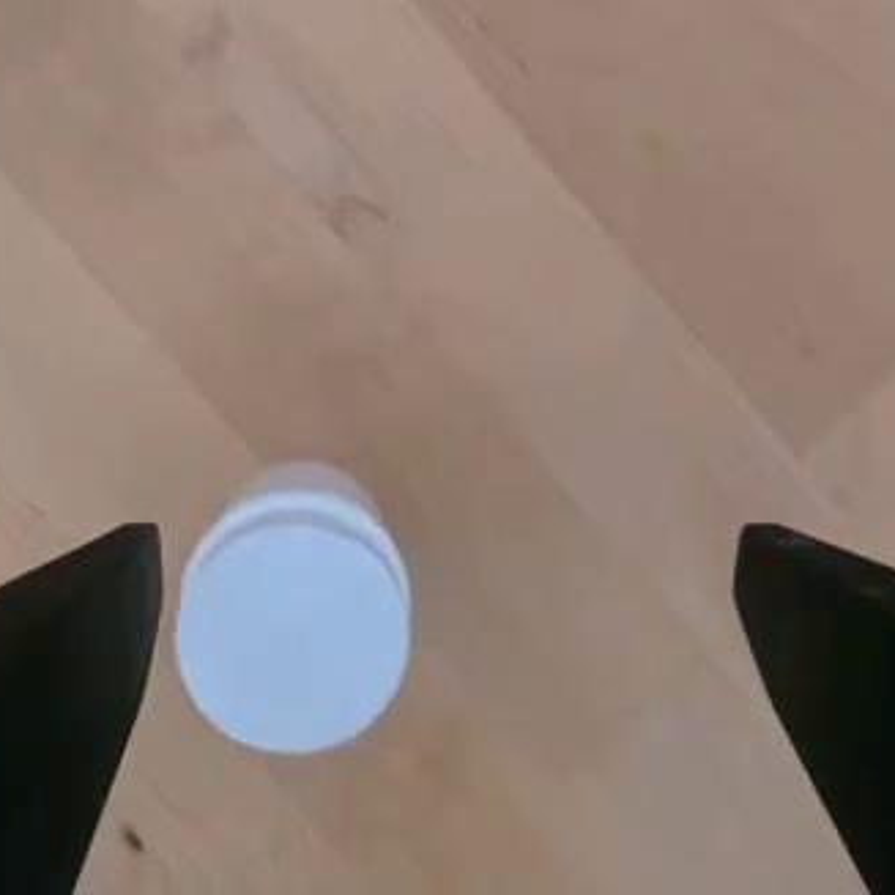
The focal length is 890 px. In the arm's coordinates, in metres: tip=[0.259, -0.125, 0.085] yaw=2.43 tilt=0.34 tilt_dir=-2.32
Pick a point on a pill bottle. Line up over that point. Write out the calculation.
Pill bottle: pixel (294, 633)
Going straight down, the gripper lands at: (402, 477)
Offset right in the image ≈ -0.020 m
Offset up in the image ≈ -0.016 m
Image right, in the arm's axes = (cos(yaw), sin(yaw)) = (cos(2.43), sin(2.43)) = (-0.757, 0.653)
Image up, in the arm's axes = (-sin(yaw), cos(yaw)) = (-0.653, -0.757)
Move = offset right * image right + offset up * image up = -0.020 * (-0.757, 0.653) + (-0.016) * (-0.653, -0.757) = (0.026, -0.001) m
Goal = tip + move = (0.259, -0.125) + (0.026, -0.001) = (0.285, -0.126) m
Length of the move = sqrt(0.026^2 + (-0.001)^2) = 0.026 m
Lined up before moving (within 0.02 m)? 0.026 >= 0.02, so no
